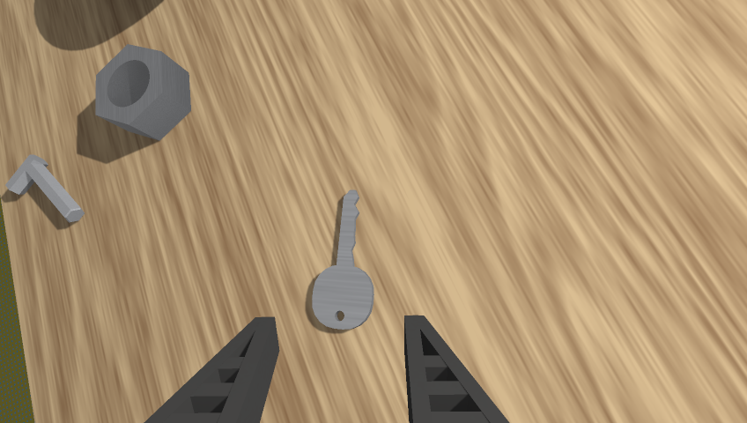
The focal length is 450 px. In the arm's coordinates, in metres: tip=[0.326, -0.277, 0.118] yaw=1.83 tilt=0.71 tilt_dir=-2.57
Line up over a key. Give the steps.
Key: pixel (344, 278)
Going straight down, the gripper lands at: (410, 327)
Offset right in the picture ≈ -0.025 m
Offset up in the picture ≈ 0.019 m
Picture right, in the arm's axes = (cos(yaw), sin(yaw)) = (cos(1.83), sin(1.83)) = (-0.256, 0.967)
Picture up, in the arm's axes = (-sin(yaw), cos(yaw)) = (-0.967, -0.256)
Move = offset right · picture right + offset up · picture up = -0.025 · (-0.256, 0.967) + 0.019 · (-0.967, -0.256) = (-0.012, -0.029) m
Goal = tip + move = (0.326, -0.277) + (-0.012, -0.029) = (0.314, -0.306) m
Distance to move = √((-0.012)² + (-0.029)²) = 0.031 m
Lined up before the move (within 0.02 m)? 0.031 ≥ 0.02, so no
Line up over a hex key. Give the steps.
Hex key: pixel (47, 184)
Going straight down, the gripper lands at: (410, 327)
Offset right in the picture ≈ -0.186 m
Offset up in the picture ≈ 0.072 m
Picture right, in the arm's axes = (cos(yaw), sin(yaw)) = (cos(1.83), sin(1.83)) = (-0.256, 0.967)
Picture up, in the arm's axes = (-sin(yaw), cos(yaw)) = (-0.967, -0.256)
Move = offset right · picture right + offset up · picture up = -0.186 · (-0.256, 0.967) + 0.072 · (-0.967, -0.256) = (-0.022, -0.198) m
Goal = tip + move = (0.326, -0.277) + (-0.022, -0.198) = (0.304, -0.475) m
Distance to move = √((-0.022)² + (-0.198)²) = 0.199 m
Lined up before the move (within 0.02 m)? 0.199 ≥ 0.02, so no
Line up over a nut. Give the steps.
Nut: pixel (131, 85)
Going straight down, the gripper lands at: (410, 327)
Offset right in the picture ≈ -0.140 m
Offset up in the picture ≈ 0.121 m
Picture right, in the arm's axes = (cos(yaw), sin(yaw)) = (cos(1.83), sin(1.83)) = (-0.256, 0.967)
Picture up, in the arm's axes = (-sin(yaw), cos(yaw)) = (-0.967, -0.256)
Move = offset right · picture right + offset up · picture up = -0.140 · (-0.256, 0.967) + 0.121 · (-0.967, -0.256) = (-0.081, -0.166) m
Goal = tip + move = (0.326, -0.277) + (-0.081, -0.166) = (0.245, -0.443) m
Distance to move = √((-0.081)² + (-0.166)²) = 0.185 m
Lined up before the move (within 0.02 m)? 0.185 ≥ 0.02, so no
